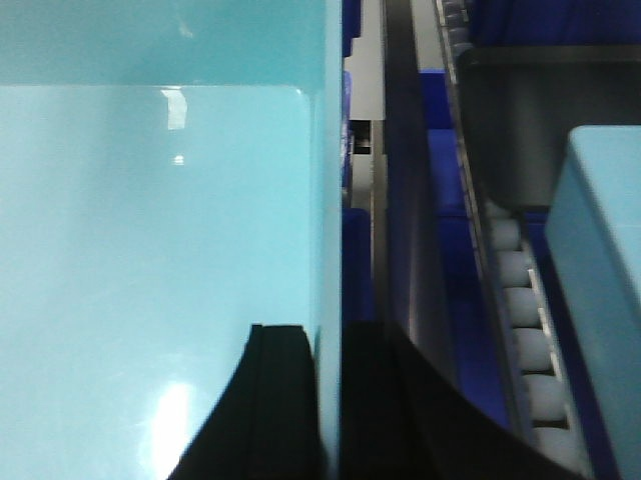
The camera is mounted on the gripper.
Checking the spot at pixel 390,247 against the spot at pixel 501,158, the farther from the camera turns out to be the spot at pixel 501,158.
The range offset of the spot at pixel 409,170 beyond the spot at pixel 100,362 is 9 in.
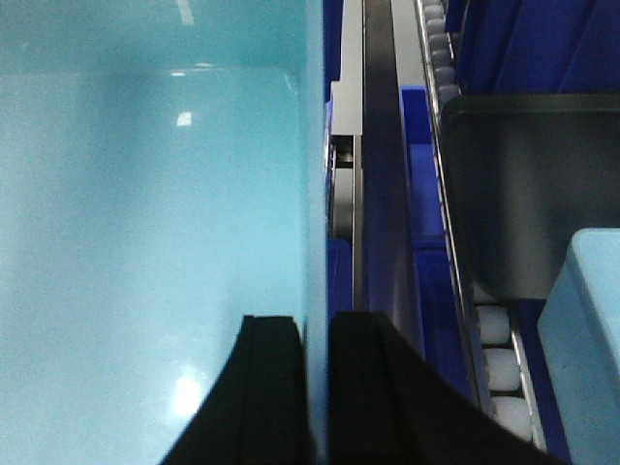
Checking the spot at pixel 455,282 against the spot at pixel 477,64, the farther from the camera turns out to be the spot at pixel 477,64.
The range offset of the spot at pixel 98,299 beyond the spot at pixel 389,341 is 4 in.
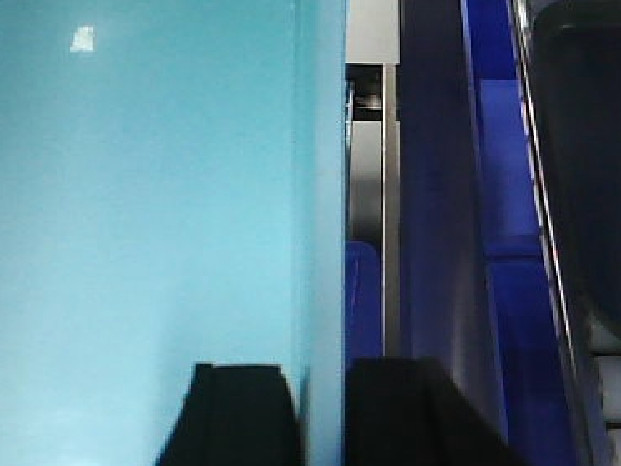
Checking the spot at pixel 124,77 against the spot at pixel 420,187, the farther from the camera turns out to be the spot at pixel 420,187.
